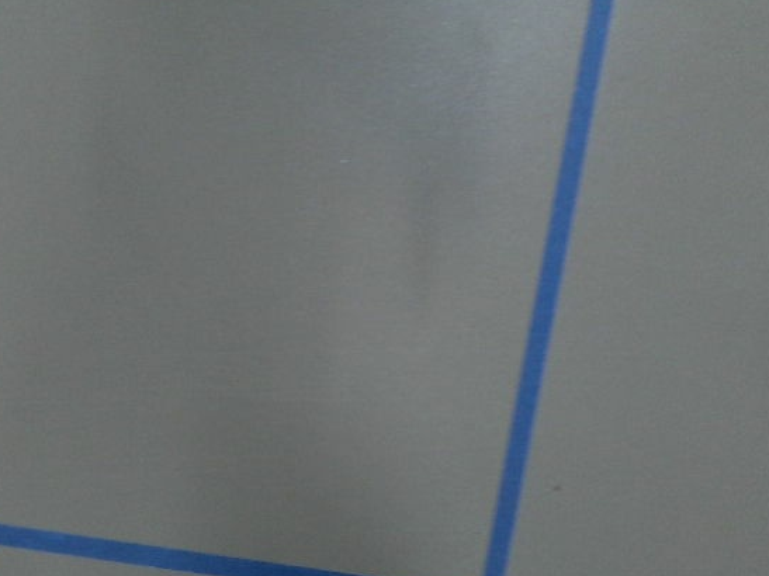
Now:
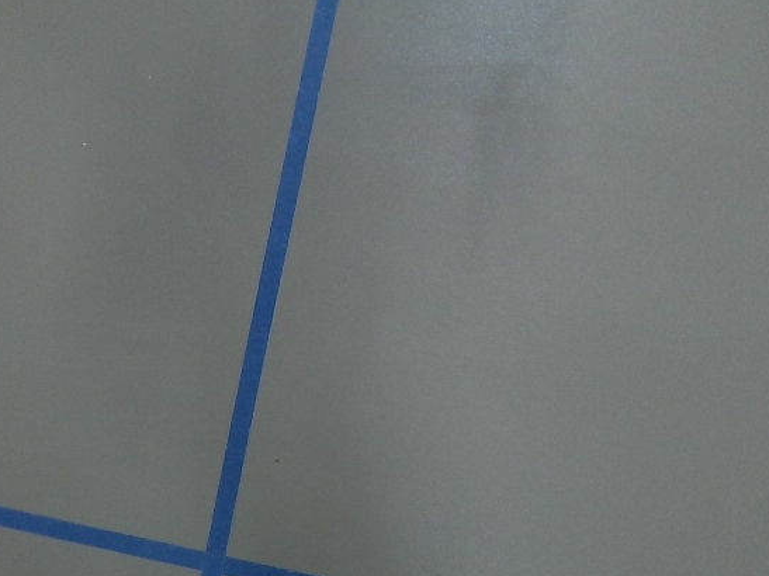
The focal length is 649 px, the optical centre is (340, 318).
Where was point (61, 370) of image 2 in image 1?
[317, 401]
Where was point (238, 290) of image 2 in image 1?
[510, 307]
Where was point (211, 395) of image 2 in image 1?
[483, 422]
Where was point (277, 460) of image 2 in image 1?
[557, 488]
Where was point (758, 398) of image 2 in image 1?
out of view
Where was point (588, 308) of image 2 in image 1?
out of view
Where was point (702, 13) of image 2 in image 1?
out of view
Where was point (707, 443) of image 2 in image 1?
out of view
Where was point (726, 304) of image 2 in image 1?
out of view
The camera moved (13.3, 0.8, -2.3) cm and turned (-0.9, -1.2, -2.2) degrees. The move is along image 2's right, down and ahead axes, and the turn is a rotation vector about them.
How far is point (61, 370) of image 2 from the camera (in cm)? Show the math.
Match in image 1: (317, 401)
Lens distortion: small
Corrected for the turn = (317, 401) rotated by (0.9, 1.2, 2.2) degrees = (328, 390)
Disparity in x = 328 − 61 = 267 px
Pixels from centre = 328 − 340 = -12 px
Depth = (focal length × move right − pixels from centre × move ahead) / disparity = (649 × 13.3 − (-12) × (-2.3)) / 267 = (8631.7 − 27.6) / 267 = 8604.1 / 267 = 32.2 cm
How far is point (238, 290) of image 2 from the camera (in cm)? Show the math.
Match in image 1: (510, 307)
Lens distortion: small
Corrected for the turn = (510, 307) rotated by (0.9, 1.2, 2.2) degrees = (525, 304)
Disparity in x = 525 − 238 = 287 px
Pixels from centre = 525 − 340 = 185 px
Depth = (focal length × move right − pixels from centre × move ahead) / disparity = (649 × 13.3 − 185 × (-2.3)) / 287 = (8631.7 − (-425.5)) / 287 = 9057.2 / 287 = 31.6 cm
